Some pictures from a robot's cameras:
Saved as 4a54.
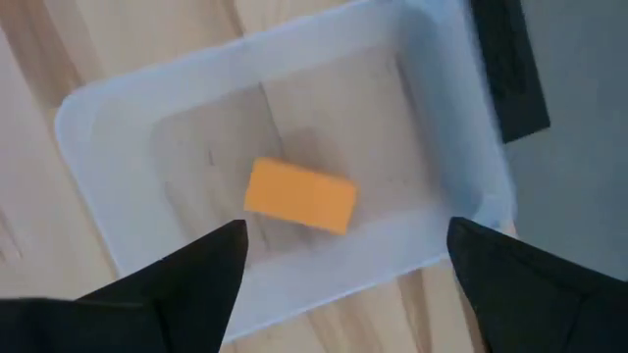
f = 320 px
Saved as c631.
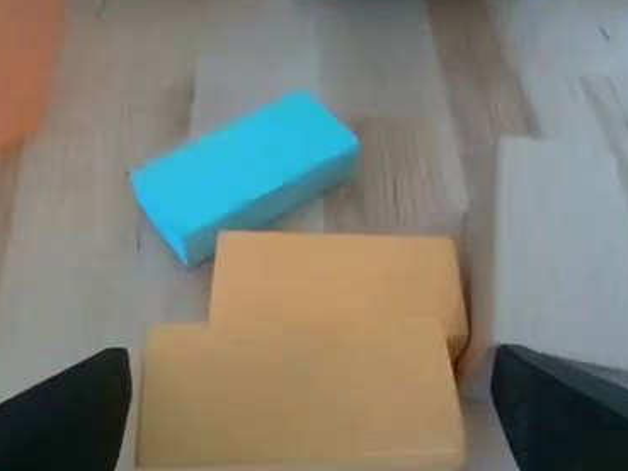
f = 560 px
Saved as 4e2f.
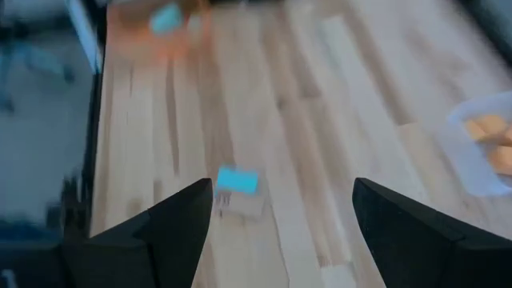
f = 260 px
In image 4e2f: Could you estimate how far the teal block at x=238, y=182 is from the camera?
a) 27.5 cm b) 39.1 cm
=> b)
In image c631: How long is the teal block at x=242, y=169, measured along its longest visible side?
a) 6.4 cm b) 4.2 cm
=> a)
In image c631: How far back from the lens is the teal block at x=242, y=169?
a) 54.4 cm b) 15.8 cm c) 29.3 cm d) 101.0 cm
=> b)
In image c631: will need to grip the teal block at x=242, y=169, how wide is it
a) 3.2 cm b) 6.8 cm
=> a)
